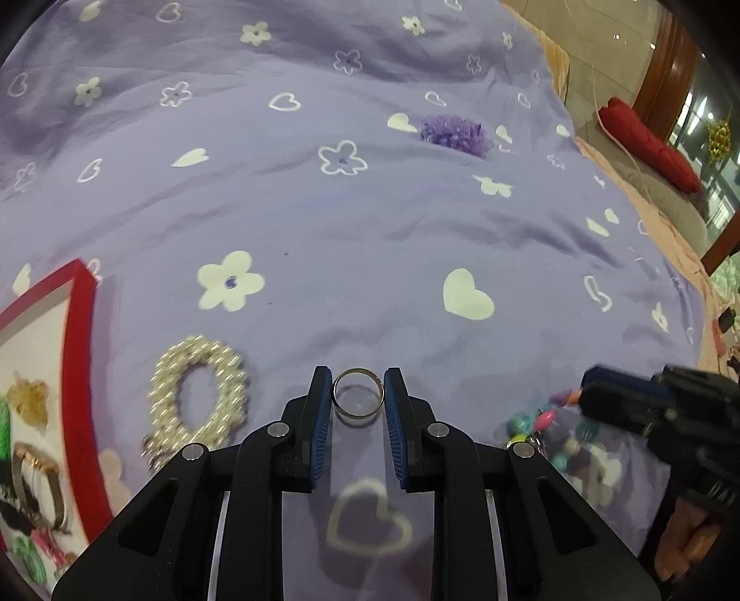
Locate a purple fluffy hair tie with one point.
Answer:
(456, 131)

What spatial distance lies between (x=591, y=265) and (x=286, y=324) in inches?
10.92

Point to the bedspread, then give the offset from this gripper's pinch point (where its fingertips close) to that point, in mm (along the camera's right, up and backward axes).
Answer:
[370,231], offset (9, 84, -59)

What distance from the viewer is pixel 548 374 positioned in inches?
5.67

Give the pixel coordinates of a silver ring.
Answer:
(356, 394)

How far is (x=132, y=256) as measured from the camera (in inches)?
6.33

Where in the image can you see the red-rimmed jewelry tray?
(76,370)

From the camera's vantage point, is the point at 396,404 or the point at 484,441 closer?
the point at 396,404

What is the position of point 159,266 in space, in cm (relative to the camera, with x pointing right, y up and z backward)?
(-13.4, 2.6, -15.9)

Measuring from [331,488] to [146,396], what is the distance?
107 millimetres

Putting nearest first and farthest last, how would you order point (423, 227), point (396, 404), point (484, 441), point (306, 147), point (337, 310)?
point (396, 404), point (484, 441), point (337, 310), point (423, 227), point (306, 147)

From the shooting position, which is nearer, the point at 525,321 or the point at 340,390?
the point at 340,390

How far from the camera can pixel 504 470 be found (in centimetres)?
6.1

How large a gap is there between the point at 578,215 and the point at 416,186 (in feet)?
0.663

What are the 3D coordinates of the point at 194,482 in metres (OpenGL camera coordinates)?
(-0.040, -0.044, -0.052)

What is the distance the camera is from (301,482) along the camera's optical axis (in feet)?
0.218

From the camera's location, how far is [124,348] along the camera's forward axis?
0.129m

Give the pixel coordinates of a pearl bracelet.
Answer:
(198,392)

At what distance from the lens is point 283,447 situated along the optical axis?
7.3 centimetres

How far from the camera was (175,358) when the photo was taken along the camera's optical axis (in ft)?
0.408

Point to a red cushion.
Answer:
(647, 143)

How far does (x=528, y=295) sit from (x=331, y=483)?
0.172 m

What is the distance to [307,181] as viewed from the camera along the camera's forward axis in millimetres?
208
